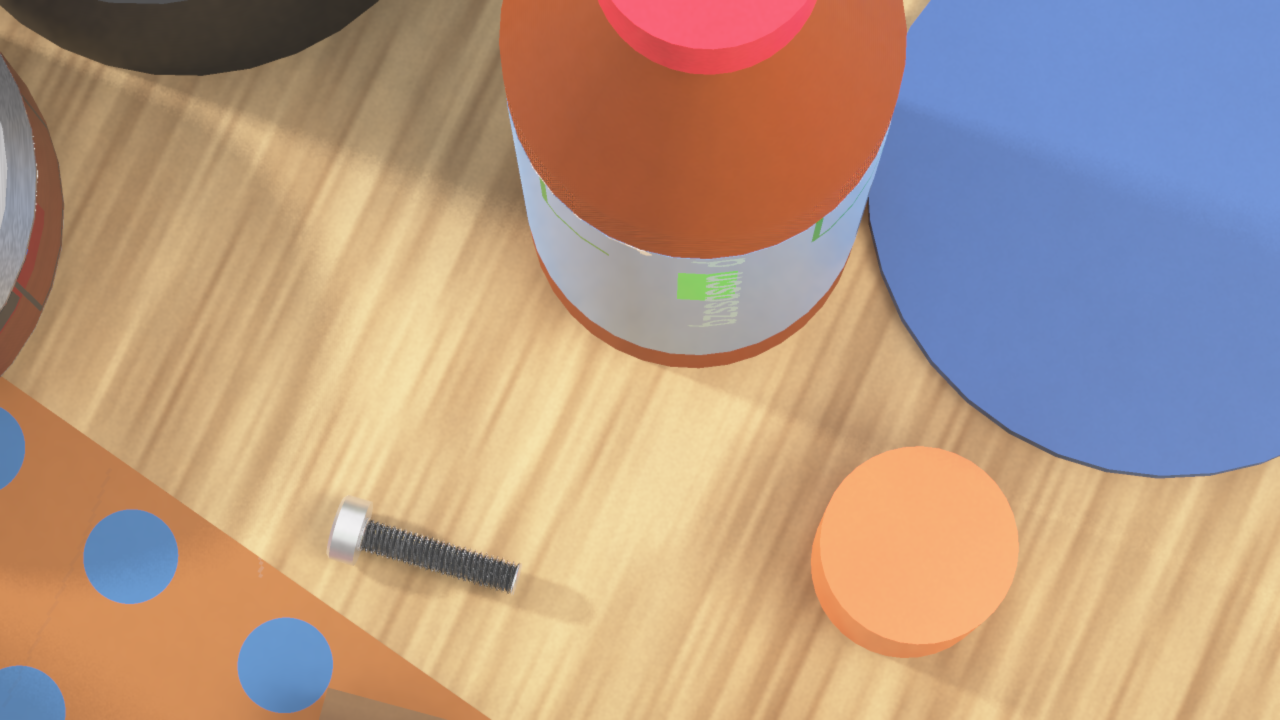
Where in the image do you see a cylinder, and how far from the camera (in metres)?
[914,552], 0.545 metres

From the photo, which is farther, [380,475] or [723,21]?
[380,475]

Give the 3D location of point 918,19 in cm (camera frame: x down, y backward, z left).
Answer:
(-5.9, -58.7, -4.9)

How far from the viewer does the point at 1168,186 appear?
1.911ft

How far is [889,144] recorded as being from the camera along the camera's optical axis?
1.915 ft

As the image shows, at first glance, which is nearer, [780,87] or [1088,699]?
[780,87]

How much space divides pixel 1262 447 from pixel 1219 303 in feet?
0.085

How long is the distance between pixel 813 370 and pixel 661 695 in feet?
0.203

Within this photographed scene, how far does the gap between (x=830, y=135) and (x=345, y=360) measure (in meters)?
0.149

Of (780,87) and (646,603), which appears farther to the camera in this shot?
(646,603)

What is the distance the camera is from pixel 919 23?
58.7 cm

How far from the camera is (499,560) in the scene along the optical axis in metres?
0.571

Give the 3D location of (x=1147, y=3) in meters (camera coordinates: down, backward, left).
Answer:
(-0.062, -0.588, -0.089)

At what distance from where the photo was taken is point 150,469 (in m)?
0.579

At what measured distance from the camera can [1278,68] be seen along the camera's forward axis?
586 millimetres

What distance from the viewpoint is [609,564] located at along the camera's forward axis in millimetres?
576

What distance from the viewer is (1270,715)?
572mm

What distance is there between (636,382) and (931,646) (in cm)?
7.2
